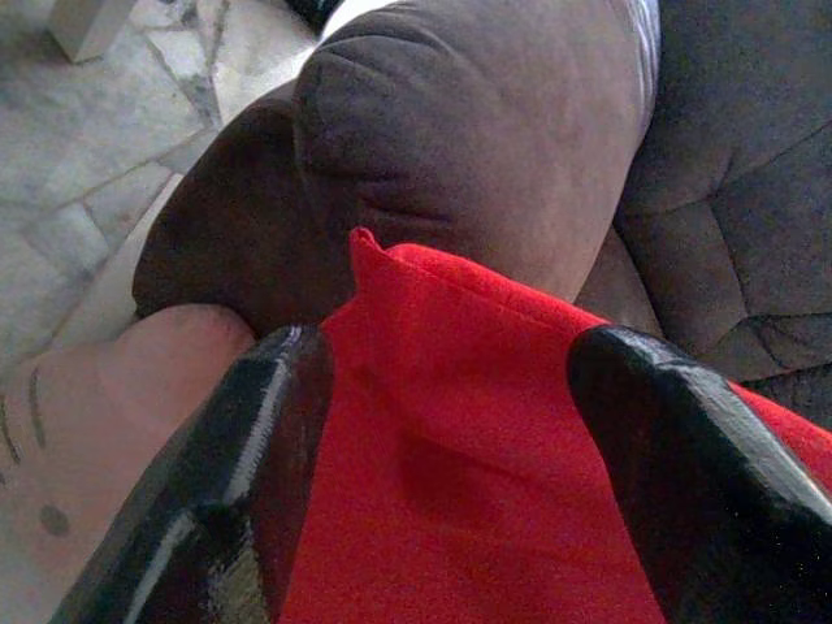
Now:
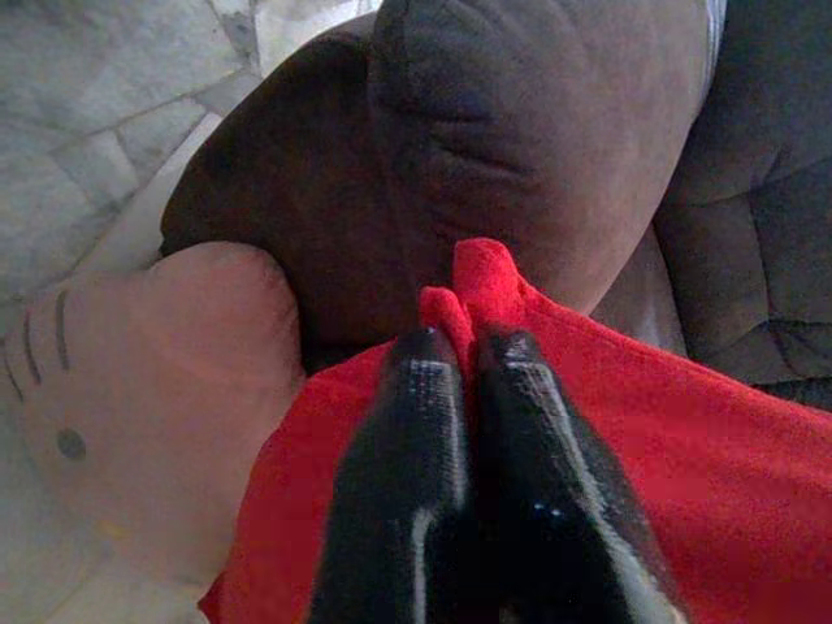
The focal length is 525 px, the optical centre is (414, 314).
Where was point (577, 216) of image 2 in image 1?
[510, 255]
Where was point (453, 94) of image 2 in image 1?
[370, 154]
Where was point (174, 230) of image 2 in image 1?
[144, 295]
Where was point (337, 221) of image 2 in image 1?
[290, 277]
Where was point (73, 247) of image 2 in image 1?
[48, 320]
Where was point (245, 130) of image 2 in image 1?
[195, 197]
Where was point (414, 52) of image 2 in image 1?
[328, 120]
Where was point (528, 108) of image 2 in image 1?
[445, 160]
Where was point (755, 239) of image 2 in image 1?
[722, 241]
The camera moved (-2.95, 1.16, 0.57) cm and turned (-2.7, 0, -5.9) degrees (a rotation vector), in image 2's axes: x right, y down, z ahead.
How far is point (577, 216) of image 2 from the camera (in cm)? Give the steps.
Same point in image 1: (510, 255)
Lens distortion: small
Without the rotation = (510, 255) rotated by (2.7, 0, 5.9) degrees = (517, 240)
Disparity in x = 517 − 577 = -60 px
Pixels from centre = 517 − 414 = 103 px
Depth = (focal length × move right − pixels from centre × move ahead) / disparity = (525 × (-2.95) − 103 × 0.57) / (-60) = (-1548.75 − 58.71) / (-60) = -1607.46 / (-60) = 26.8 cm
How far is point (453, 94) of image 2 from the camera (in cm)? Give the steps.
Same point in image 1: (370, 154)
Lens distortion: small
Without the rotation = (370, 154) rotated by (2.7, 0, 5.9) degrees = (388, 123)
Disparity in x = 388 − 453 = -65 px
Pixels from centre = 388 − 414 = -26 px
Depth = (focal length × move right − pixels from centre × move ahead) / disparity = (525 × (-2.95) − (-26) × 0.57) / (-65) = (-1548.75 − (-14.82)) / (-65) = -1533.93 / (-65) = 23.6 cm
